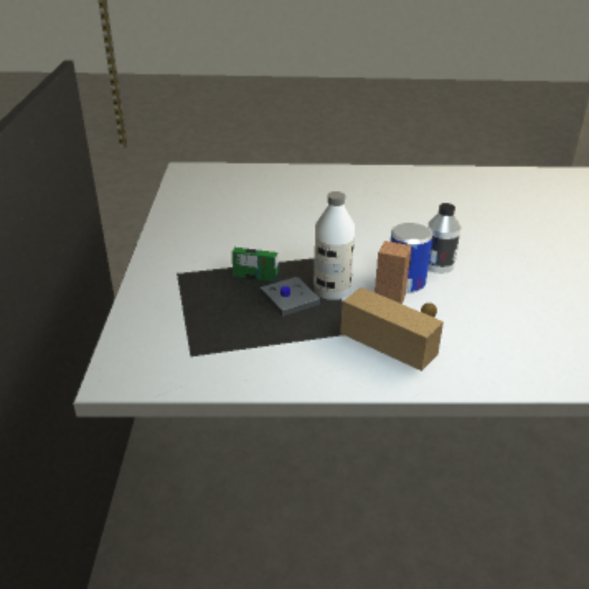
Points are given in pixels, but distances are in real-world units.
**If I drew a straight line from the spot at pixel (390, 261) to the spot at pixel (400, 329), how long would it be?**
around 14.9 cm

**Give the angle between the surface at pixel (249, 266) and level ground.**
around 90°

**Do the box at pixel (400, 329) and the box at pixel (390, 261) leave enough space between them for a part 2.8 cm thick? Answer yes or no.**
yes

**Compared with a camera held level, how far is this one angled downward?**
around 34°

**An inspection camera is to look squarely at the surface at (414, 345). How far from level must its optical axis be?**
around 0°

